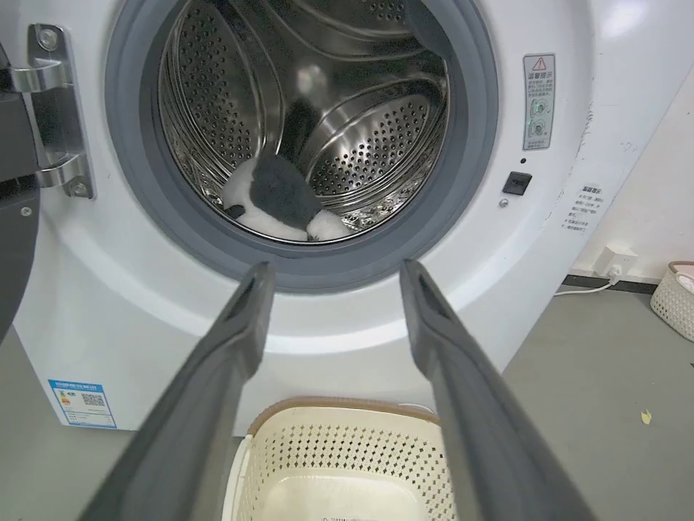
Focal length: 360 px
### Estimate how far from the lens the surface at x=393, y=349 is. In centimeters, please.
43.9

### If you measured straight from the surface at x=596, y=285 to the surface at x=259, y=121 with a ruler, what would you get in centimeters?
111.1

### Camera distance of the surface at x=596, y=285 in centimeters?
111.5

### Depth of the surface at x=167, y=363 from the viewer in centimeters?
42.9

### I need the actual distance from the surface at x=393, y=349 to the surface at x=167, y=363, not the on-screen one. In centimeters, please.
27.6

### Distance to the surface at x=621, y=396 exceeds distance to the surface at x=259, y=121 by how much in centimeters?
14.2

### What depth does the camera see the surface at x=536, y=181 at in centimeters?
34.4

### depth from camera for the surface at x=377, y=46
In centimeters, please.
59.5

